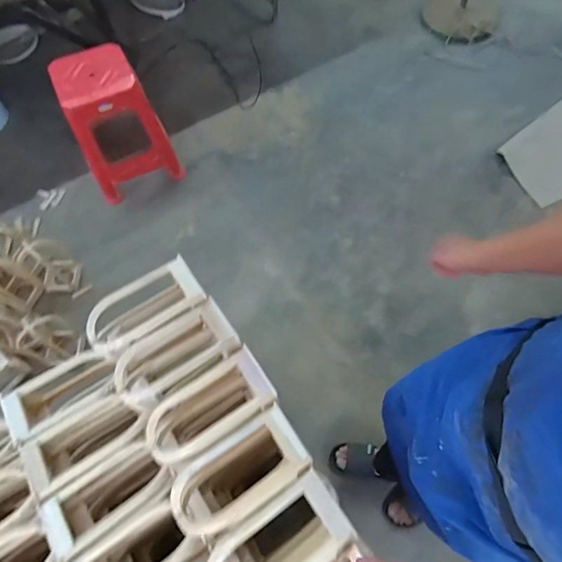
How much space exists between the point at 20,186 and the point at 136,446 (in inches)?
69.91

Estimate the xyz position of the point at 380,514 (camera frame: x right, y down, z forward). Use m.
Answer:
(0.305, 0.713, 1.188)

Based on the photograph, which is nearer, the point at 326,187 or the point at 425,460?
the point at 425,460

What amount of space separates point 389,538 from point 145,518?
0.752 metres

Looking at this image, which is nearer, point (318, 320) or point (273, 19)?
point (318, 320)

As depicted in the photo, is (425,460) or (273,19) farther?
(273,19)

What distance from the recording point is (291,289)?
156.0cm

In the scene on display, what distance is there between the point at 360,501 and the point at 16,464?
934 mm

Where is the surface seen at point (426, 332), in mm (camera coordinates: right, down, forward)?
(552, 196, 1478)

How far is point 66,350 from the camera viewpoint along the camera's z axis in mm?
1461

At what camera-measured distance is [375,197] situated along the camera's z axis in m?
1.780

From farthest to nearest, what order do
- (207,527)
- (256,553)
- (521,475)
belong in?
(256,553), (207,527), (521,475)

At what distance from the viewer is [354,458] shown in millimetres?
1239

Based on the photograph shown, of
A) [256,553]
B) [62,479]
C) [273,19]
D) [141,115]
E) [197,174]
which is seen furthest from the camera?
[273,19]

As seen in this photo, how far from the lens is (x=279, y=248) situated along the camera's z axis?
1.624m

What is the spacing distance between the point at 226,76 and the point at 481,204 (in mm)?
1453

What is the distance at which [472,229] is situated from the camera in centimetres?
178.4

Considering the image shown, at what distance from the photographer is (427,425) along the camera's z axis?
67.0 cm

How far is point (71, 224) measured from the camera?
5.831ft

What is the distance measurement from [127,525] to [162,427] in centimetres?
19.1

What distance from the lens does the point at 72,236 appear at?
178.9cm

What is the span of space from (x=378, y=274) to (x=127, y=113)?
3.768 feet

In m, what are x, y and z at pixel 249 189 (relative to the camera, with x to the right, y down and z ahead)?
(-0.141, -0.413, 1.758)
